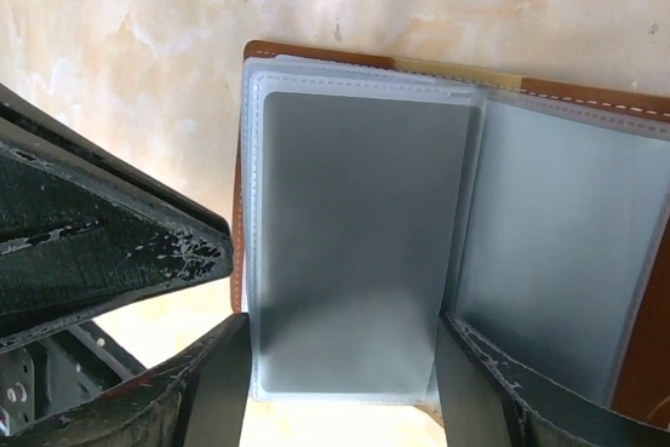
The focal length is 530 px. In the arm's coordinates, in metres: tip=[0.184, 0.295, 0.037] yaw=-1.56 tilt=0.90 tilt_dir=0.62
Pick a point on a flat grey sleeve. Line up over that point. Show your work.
Flat grey sleeve: pixel (353, 225)
Going straight down, the gripper lands at: (343, 324)
Error right in the picture ≈ 0.008 m
Error up in the picture ≈ 0.030 m
Picture right, in the arm's axes = (cos(yaw), sin(yaw)) = (cos(-1.56), sin(-1.56)) = (0.011, -1.000)
Picture up, in the arm's axes = (-sin(yaw), cos(yaw)) = (1.000, 0.011)
Move = error right × picture right + error up × picture up = 0.008 × (0.011, -1.000) + 0.030 × (1.000, 0.011) = (0.030, -0.008) m
Goal = tip + move = (0.184, 0.295) + (0.030, -0.008) = (0.214, 0.287) m
Distance to move = √(0.030² + (-0.008)²) = 0.031 m
Lined up before the move (within 0.02 m)? 0.031 ≥ 0.02, so no
